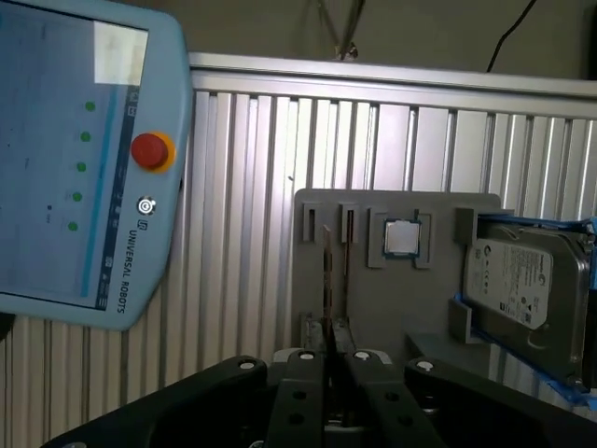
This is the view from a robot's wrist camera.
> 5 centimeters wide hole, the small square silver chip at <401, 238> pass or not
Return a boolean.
True
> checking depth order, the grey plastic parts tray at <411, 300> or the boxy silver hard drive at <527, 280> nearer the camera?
The boxy silver hard drive.
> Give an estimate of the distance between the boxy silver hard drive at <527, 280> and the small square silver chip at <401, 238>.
11.3 centimeters.
